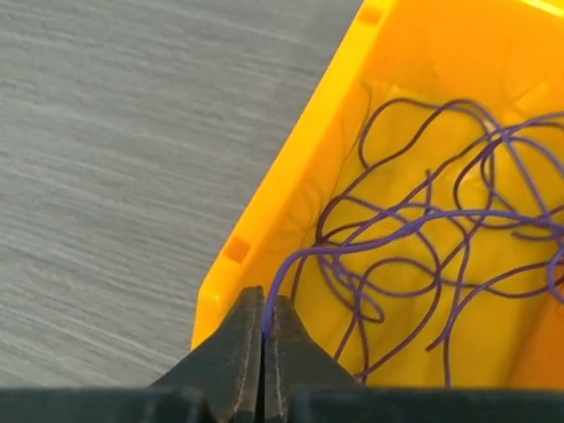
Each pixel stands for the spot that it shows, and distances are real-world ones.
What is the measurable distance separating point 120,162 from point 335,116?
0.13m

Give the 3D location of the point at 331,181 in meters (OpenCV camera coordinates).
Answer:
(0.020, -0.012, 0.211)

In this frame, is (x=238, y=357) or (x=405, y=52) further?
(x=405, y=52)

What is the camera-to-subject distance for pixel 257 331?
10.8 centimetres

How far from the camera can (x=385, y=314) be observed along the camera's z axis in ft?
0.72

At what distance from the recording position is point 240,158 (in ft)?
0.81

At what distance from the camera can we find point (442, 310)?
21.7 cm

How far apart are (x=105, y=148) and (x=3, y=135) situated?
0.06m

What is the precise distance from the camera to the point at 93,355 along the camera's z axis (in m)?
0.23

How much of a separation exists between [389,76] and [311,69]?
47 mm

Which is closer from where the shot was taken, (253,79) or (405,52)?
(405,52)

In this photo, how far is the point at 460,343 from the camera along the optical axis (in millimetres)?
213

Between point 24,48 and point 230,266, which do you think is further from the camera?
point 24,48

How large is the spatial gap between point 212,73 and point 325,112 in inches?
4.56

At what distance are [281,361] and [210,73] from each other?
0.20 metres

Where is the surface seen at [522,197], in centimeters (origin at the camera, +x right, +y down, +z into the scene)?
(10.4, -0.6, 22.7)

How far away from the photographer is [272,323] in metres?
0.11

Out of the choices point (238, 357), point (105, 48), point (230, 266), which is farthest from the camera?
point (105, 48)

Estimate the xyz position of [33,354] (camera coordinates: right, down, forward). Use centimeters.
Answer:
(-11.2, 6.5, 22.9)

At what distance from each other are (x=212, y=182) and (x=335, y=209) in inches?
2.36

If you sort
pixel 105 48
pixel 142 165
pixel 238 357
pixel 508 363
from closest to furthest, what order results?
pixel 238 357
pixel 508 363
pixel 142 165
pixel 105 48

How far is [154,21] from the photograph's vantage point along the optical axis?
275 mm

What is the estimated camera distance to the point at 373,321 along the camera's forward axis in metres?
0.22
